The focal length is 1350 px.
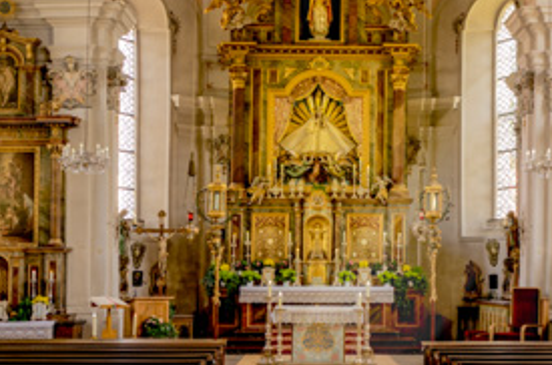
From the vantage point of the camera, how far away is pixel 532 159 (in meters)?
18.1

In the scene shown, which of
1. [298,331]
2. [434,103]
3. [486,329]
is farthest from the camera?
[434,103]

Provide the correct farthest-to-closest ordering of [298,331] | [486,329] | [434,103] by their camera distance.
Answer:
[434,103], [486,329], [298,331]

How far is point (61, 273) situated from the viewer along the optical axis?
63.1 feet

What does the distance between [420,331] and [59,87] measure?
895 cm

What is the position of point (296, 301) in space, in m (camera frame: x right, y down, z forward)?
(0.35, 2.04, 23.27)

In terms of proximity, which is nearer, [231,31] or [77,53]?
[77,53]

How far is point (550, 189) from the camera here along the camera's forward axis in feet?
63.5

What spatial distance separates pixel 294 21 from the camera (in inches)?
1066

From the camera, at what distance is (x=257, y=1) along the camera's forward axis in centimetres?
2729

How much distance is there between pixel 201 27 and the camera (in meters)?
27.8

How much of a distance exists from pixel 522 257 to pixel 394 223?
615 centimetres

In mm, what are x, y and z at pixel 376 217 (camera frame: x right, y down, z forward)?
(1952, 681, 26274)

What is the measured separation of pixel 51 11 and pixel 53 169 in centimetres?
228

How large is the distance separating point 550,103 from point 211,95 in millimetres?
9967

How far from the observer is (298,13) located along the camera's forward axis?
27.1 meters

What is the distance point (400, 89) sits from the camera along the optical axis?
1055 inches

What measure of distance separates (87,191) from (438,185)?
27.6ft

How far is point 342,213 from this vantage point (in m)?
26.2

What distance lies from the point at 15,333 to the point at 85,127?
10.9 ft

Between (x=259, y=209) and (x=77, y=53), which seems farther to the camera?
(x=259, y=209)

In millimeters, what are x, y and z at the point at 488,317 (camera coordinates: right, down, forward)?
(3817, 2428, 24251)

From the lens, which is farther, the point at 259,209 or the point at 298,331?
the point at 259,209
